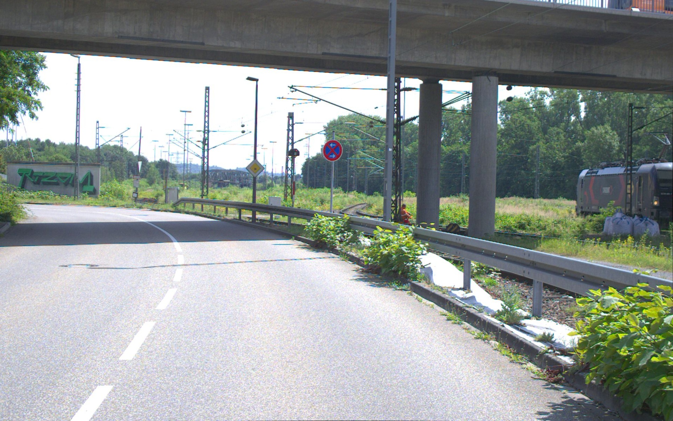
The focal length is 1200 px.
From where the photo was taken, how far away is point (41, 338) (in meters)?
12.1

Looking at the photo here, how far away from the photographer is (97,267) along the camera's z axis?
2257cm

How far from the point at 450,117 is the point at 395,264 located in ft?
109

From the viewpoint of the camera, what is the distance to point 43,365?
34.1 feet

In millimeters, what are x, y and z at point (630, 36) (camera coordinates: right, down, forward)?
(11253, -6404, 45612)

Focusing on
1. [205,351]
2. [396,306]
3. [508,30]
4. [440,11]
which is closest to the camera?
[205,351]

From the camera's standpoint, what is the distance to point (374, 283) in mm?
18704

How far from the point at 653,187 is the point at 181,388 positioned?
6041 cm

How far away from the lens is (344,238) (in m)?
28.2

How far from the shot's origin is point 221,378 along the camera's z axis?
957 centimetres

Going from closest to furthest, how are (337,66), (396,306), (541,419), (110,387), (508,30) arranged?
(541,419)
(110,387)
(396,306)
(508,30)
(337,66)

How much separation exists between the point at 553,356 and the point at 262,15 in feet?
102

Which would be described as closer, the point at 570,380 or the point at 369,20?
the point at 570,380

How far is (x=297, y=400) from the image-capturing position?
857 centimetres

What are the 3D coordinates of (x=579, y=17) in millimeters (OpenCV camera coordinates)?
(8723, -6661, 42654)

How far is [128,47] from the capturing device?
44.8m

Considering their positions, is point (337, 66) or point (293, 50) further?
point (337, 66)

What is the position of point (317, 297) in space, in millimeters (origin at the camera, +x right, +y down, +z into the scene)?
(-237, 1245, 16478)

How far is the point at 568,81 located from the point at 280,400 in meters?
47.9

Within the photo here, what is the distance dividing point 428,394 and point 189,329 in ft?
14.8

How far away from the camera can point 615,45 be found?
47.2 meters

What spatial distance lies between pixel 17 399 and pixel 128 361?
1.87 meters

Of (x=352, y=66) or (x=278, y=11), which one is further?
(x=352, y=66)
